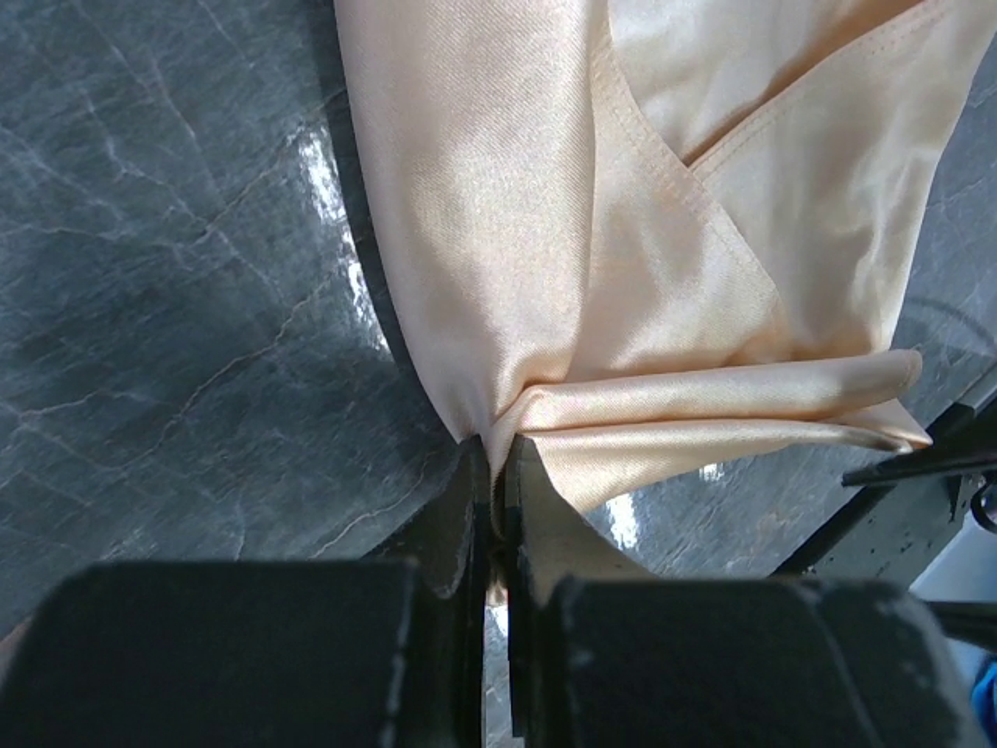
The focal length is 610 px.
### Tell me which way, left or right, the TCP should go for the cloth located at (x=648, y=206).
right

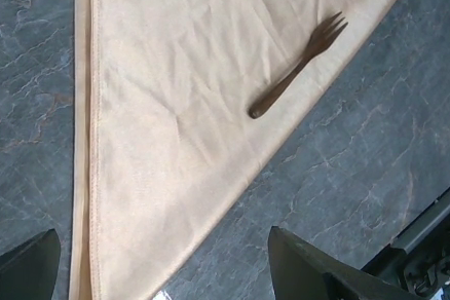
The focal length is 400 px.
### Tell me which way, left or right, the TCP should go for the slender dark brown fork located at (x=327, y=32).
right

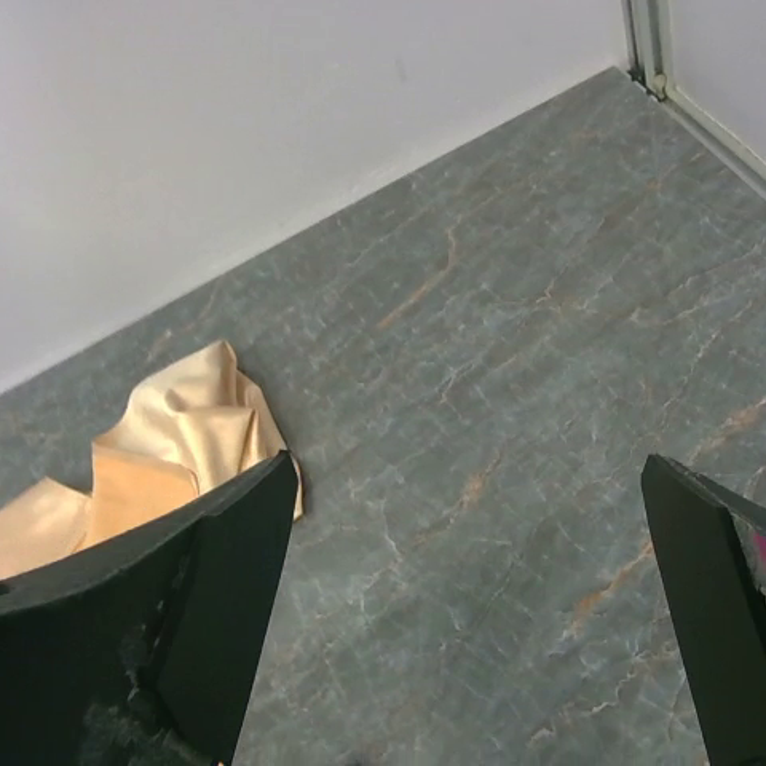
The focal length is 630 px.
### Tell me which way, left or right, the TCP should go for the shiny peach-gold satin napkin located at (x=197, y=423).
left

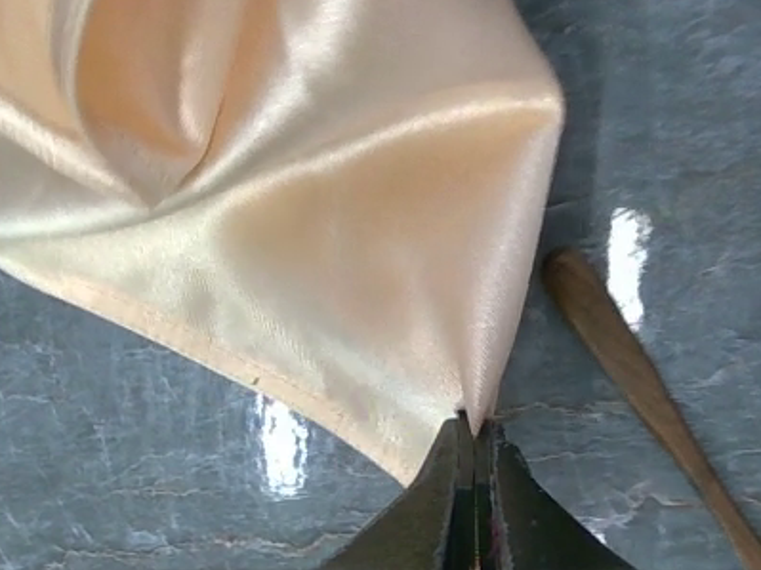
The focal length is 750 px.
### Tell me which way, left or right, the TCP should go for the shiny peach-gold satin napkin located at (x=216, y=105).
left

